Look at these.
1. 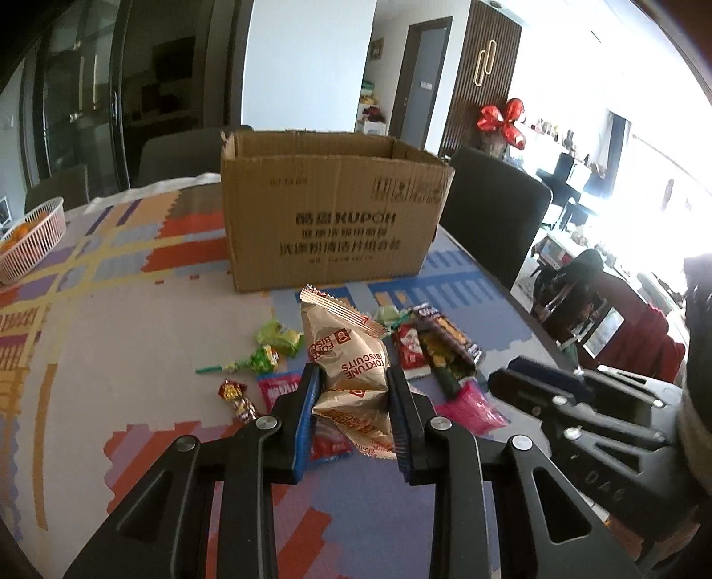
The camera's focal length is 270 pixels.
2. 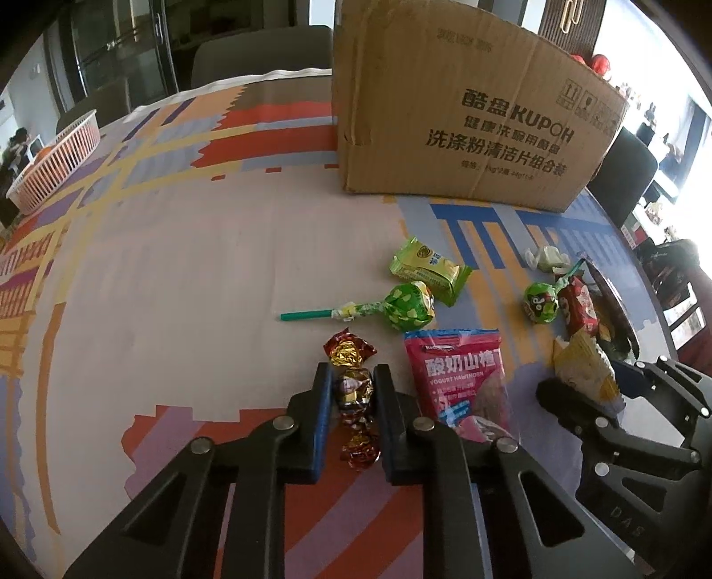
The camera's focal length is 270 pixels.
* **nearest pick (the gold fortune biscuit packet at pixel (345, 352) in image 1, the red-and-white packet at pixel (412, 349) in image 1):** the gold fortune biscuit packet
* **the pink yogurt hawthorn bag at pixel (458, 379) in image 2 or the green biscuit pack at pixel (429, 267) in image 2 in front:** the pink yogurt hawthorn bag
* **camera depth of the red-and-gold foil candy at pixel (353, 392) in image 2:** 4 inches
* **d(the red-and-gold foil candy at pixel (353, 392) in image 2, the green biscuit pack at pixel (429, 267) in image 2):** 3 inches
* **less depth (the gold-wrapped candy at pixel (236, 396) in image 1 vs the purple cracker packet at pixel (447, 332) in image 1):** the gold-wrapped candy
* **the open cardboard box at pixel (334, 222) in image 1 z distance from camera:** 10 inches
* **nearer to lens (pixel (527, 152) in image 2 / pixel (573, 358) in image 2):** pixel (573, 358) in image 2
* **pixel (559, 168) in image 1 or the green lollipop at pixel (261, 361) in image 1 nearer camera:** the green lollipop at pixel (261, 361) in image 1
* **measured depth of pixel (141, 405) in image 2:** 4 inches
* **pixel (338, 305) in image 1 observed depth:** 5 inches
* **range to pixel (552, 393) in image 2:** 4 inches
